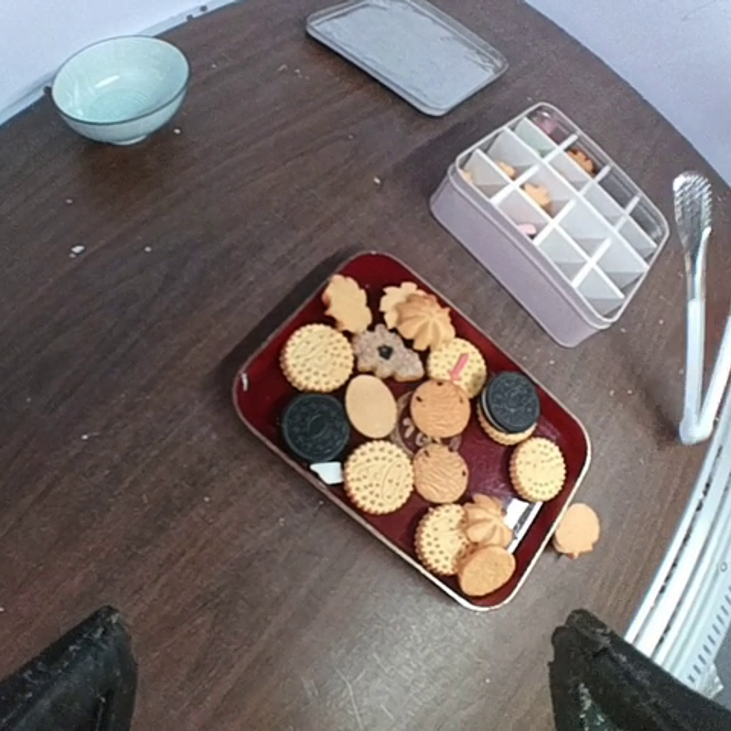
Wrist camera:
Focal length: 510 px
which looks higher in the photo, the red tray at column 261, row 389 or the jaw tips the red tray at column 261, row 389
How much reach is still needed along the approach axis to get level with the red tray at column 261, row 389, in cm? 24.1
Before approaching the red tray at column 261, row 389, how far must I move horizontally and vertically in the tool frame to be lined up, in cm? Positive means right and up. (-5.4, -5.7)
